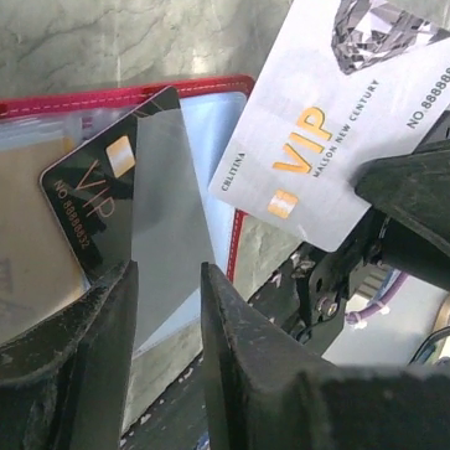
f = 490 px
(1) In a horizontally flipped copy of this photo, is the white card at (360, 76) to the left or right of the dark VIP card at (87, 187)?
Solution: left
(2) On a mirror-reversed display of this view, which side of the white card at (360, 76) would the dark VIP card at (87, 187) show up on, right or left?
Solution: right
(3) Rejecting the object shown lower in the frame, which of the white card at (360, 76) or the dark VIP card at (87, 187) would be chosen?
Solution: the white card
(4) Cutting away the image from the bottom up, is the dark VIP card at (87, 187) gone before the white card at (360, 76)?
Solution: yes
